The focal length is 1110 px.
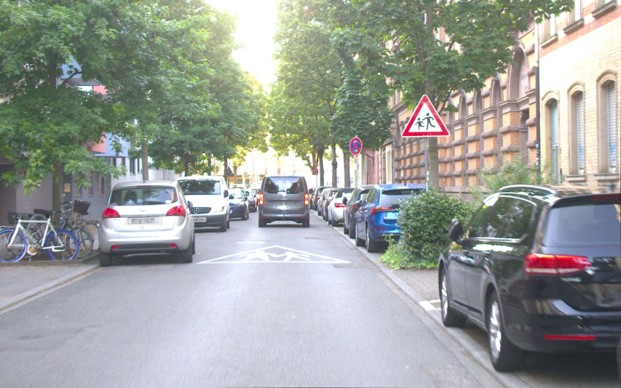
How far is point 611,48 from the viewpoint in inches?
892

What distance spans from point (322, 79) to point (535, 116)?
23.8 m

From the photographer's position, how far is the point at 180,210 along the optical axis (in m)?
21.0

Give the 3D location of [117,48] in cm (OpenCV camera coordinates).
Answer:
(-382, -283, 2220)

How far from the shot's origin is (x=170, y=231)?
818 inches

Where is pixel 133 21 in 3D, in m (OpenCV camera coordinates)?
(-3.23, -3.09, 20.43)

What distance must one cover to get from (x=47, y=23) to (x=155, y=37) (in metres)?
2.89

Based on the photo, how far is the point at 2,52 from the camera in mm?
20422

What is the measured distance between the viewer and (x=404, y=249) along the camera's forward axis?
68.2 feet

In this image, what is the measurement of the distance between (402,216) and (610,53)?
17.7 ft

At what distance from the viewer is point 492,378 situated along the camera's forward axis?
8.92m

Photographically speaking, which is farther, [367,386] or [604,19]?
[604,19]

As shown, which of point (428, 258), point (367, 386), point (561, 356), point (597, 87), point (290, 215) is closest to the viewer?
point (561, 356)

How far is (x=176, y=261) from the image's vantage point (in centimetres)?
2285

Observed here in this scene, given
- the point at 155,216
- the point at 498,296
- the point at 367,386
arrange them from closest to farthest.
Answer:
the point at 367,386, the point at 498,296, the point at 155,216

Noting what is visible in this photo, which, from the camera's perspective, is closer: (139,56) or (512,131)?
(139,56)

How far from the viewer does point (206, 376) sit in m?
8.85

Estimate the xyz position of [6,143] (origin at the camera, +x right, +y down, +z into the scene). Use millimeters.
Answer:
(-6254, -966, 22932)

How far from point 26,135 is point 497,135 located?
18221mm

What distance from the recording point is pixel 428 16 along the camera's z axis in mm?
18802

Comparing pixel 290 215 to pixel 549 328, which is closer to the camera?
pixel 549 328

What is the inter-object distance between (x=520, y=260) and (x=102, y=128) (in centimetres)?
1433

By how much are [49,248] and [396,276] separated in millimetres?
7018
